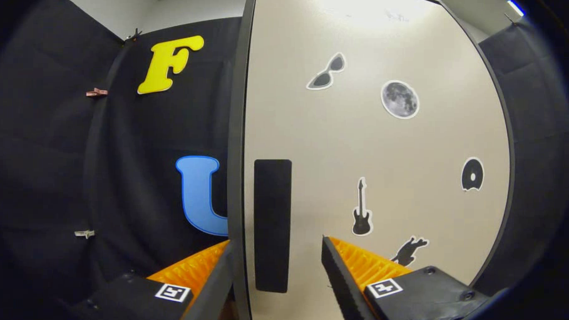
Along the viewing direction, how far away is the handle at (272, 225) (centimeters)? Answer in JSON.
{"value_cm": 16.9}
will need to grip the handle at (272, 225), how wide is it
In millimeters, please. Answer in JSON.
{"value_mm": 33}
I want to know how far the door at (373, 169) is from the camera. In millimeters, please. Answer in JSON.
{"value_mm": 170}
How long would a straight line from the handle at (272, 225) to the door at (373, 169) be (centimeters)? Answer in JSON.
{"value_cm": 10.9}
